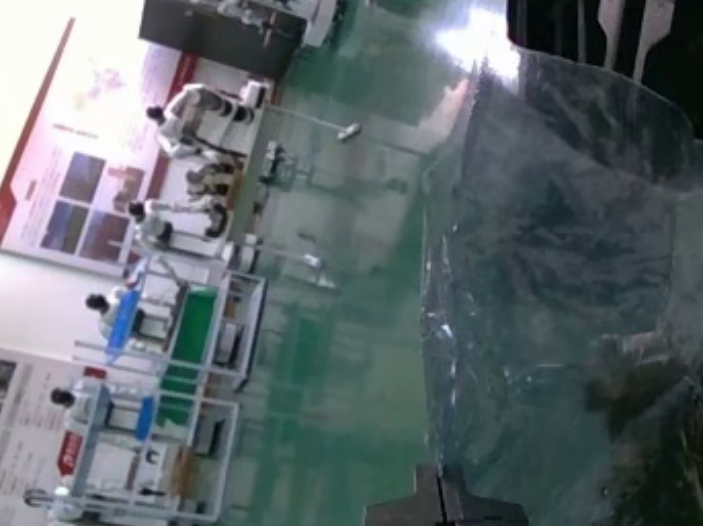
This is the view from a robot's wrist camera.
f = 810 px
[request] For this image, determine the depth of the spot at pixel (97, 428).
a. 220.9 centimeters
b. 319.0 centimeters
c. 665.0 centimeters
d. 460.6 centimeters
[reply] c
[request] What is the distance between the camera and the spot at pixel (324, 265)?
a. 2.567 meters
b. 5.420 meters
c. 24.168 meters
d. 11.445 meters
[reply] b
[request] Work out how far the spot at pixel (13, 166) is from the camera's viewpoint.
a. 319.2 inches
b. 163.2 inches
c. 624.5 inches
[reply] a
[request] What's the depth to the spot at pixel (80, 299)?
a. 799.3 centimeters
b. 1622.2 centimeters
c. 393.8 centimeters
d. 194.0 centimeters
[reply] a
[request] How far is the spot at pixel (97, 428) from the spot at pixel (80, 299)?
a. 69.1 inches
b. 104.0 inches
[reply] a
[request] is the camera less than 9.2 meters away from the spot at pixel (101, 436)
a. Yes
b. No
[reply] a
